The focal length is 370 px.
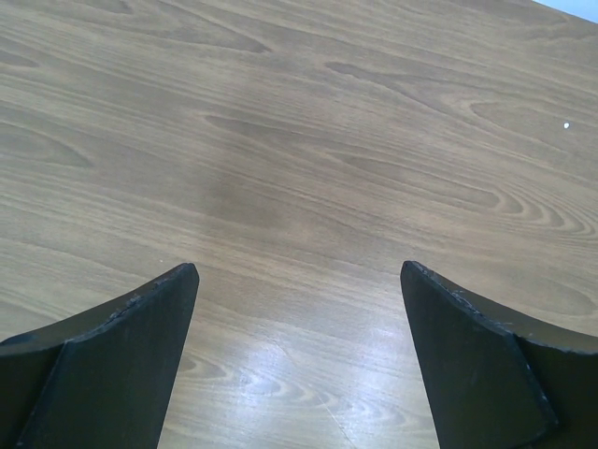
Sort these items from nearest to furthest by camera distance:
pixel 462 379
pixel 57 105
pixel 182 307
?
pixel 462 379
pixel 182 307
pixel 57 105

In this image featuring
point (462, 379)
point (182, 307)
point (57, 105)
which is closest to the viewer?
point (462, 379)

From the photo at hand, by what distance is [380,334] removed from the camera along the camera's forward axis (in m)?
0.32

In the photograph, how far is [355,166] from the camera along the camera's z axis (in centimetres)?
32.1

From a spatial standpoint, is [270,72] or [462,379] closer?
[462,379]

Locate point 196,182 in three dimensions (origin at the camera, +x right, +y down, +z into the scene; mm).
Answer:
(-90, -34, 315)

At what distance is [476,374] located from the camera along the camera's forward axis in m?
0.09

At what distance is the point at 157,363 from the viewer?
108 millimetres

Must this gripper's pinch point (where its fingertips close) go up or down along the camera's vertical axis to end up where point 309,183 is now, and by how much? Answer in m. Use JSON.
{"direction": "up", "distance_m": 0.051}

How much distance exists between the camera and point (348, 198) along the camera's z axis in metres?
0.32

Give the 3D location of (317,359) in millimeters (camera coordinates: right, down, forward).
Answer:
(15, 122, 321)

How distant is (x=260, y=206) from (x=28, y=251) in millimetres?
203

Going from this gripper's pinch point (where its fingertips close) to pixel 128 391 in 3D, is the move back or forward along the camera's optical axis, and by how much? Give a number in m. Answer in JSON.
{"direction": "back", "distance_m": 0.059}

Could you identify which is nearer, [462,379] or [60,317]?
[462,379]

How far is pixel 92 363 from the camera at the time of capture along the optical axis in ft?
0.25

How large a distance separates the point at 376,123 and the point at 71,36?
27.2cm

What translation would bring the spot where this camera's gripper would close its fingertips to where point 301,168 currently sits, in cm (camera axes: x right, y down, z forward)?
(0.2, -6.4, 16.9)

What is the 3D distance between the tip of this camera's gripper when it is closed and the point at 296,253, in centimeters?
17.0

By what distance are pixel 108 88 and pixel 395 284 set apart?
30.2 centimetres

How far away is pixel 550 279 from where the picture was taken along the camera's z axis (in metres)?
0.33

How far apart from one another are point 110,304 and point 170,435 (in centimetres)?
28.2

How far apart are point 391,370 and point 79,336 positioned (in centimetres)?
30.1

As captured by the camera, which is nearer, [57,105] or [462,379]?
[462,379]

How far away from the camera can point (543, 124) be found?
0.33m

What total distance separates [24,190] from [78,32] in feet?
0.47

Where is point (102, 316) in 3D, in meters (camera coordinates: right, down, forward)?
(-0.049, 0.023, 0.088)

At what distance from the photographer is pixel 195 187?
0.32 metres
